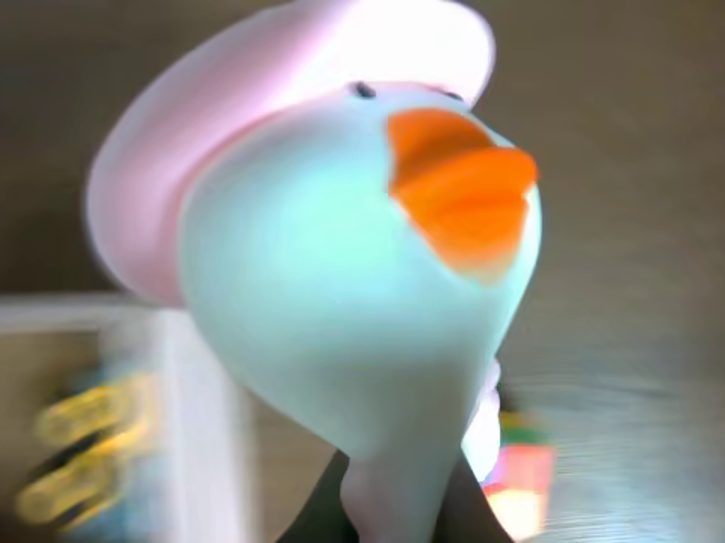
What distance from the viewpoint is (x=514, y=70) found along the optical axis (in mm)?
283

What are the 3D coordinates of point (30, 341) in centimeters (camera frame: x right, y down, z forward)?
(-21.8, 4.6, 33.1)

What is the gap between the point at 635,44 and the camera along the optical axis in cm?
27.4

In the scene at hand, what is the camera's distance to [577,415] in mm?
290

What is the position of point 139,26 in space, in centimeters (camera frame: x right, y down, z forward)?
(-13.9, -15.4, 31.1)

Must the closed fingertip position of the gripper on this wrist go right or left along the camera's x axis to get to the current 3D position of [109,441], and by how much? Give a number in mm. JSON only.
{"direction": "left", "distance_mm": 169}

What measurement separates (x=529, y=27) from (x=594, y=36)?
0.124 ft

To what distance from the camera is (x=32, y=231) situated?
1.076 feet

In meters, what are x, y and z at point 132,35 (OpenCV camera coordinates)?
(-0.144, -0.149, 0.312)

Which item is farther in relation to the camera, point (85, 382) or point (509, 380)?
point (85, 382)

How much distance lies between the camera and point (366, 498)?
0.066 meters

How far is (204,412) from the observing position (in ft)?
0.933

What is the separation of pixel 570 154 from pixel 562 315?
0.314 feet

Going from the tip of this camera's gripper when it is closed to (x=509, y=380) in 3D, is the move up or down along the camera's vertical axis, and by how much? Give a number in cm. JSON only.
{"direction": "down", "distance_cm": 3.2}

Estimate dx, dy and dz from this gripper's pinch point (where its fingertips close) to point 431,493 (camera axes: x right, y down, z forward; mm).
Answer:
(5, -4, -29)

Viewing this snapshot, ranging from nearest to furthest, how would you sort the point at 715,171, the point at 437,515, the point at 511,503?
the point at 437,515
the point at 511,503
the point at 715,171

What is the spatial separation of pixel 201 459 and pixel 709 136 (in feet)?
1.127

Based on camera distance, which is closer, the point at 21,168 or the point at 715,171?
the point at 715,171

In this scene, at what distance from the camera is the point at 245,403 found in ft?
1.039

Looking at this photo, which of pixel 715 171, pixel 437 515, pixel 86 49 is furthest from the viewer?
pixel 86 49

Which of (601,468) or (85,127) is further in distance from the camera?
(85,127)

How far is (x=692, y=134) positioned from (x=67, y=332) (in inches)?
15.97

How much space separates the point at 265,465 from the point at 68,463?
0.441 ft

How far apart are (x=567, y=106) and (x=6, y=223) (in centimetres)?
36.3

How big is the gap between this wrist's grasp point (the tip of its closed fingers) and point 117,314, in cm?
16.7

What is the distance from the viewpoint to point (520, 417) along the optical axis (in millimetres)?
295

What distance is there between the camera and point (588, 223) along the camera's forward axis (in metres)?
0.283
